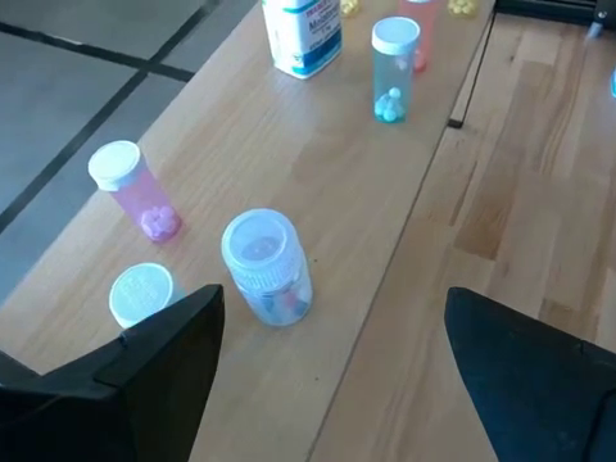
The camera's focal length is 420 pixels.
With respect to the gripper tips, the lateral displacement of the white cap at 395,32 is 1.6 inches to the right.
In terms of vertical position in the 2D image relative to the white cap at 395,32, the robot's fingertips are further down.
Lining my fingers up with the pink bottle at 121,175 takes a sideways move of 3.9 inches to the left.
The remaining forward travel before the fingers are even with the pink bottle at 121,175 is 3.8 inches.
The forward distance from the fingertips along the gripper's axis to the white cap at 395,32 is 6.5 inches.
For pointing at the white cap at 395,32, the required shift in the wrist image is up.
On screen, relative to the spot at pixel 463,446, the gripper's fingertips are higher.
